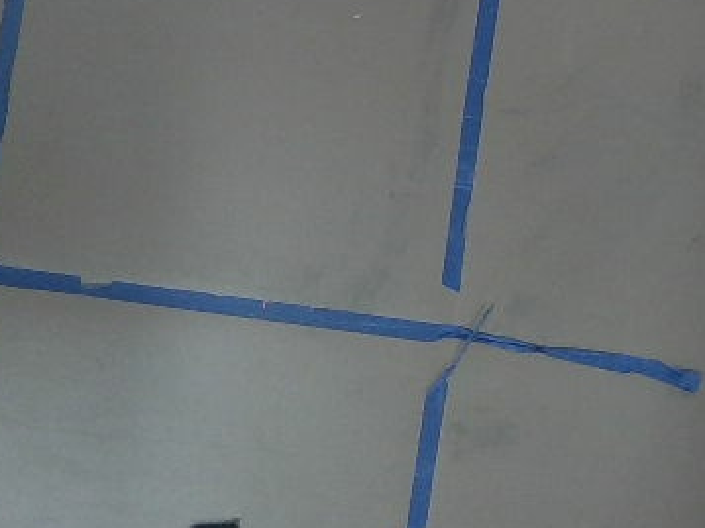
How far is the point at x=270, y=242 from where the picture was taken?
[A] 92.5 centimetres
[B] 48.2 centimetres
B

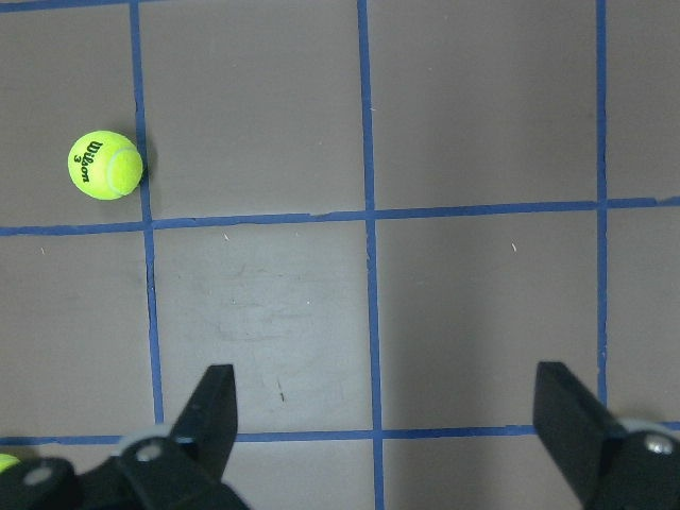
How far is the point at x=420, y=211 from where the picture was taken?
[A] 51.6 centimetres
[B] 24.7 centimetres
A

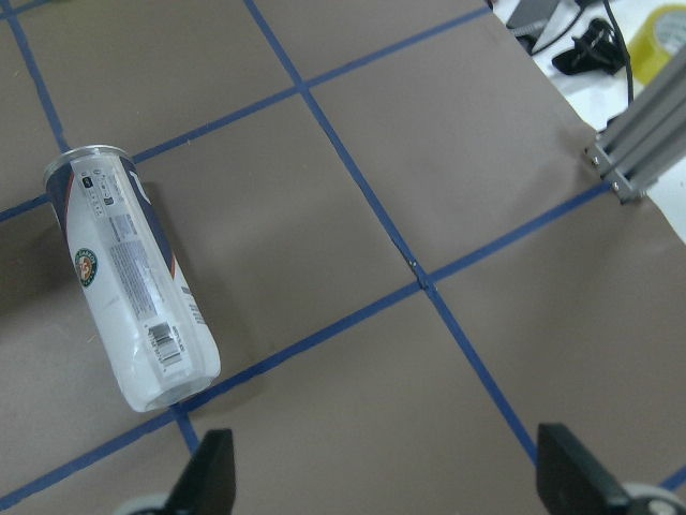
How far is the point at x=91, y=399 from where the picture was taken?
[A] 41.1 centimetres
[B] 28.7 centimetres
A

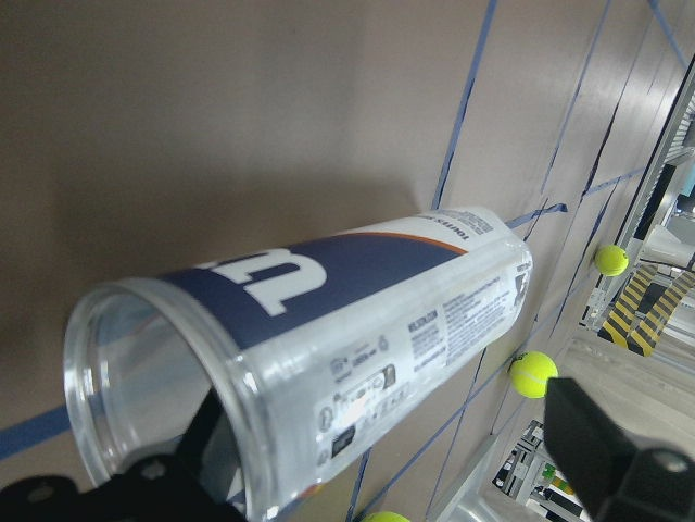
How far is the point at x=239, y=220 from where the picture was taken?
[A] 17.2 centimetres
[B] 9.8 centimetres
A

